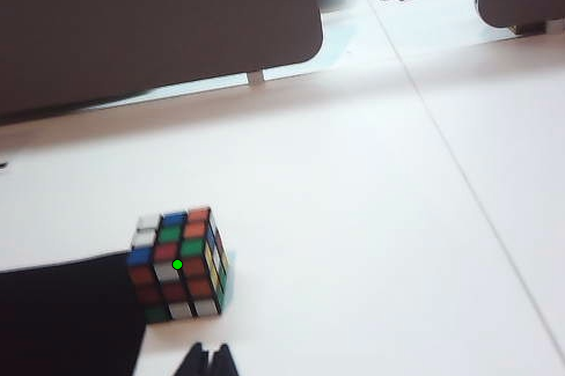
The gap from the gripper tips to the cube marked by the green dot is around 26.9cm.
